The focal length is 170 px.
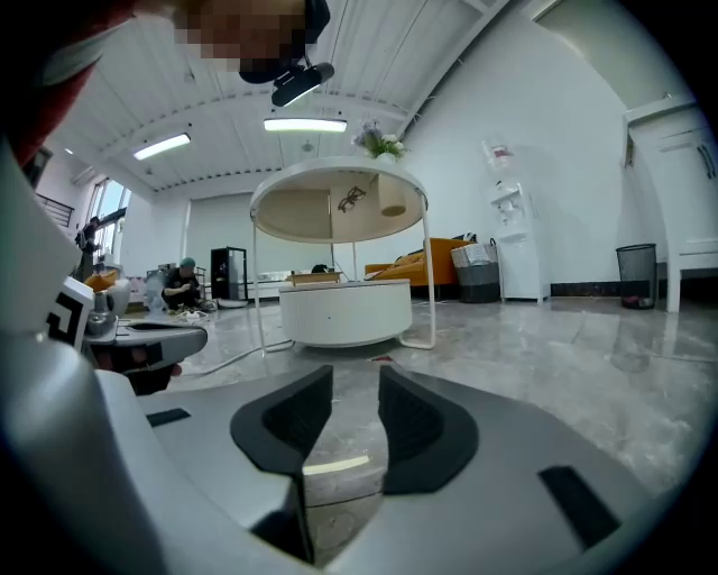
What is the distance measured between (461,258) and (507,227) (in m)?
0.423

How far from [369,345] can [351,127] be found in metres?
3.369

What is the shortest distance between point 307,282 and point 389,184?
2577 millimetres

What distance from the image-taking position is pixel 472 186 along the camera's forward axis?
141.6 centimetres

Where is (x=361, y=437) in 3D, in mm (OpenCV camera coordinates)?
(6, 197, 174)

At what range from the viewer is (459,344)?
432 mm

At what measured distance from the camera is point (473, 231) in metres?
1.509

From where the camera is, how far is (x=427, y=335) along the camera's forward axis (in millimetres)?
552

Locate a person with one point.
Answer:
[183,288]

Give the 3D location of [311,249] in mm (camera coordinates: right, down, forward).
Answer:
(-1028, -777, 3654)

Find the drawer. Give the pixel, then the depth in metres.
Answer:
(344, 312), 0.387 metres

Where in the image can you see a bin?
[635,274]

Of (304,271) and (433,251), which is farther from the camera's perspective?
(304,271)

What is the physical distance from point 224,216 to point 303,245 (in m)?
1.998

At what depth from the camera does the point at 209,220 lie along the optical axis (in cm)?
299.0

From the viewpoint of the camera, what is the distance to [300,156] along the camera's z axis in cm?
285.5

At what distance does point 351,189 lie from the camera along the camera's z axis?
42.9 cm

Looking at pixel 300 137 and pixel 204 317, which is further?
pixel 300 137

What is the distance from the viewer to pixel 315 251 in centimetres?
368.0

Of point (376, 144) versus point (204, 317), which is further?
point (204, 317)
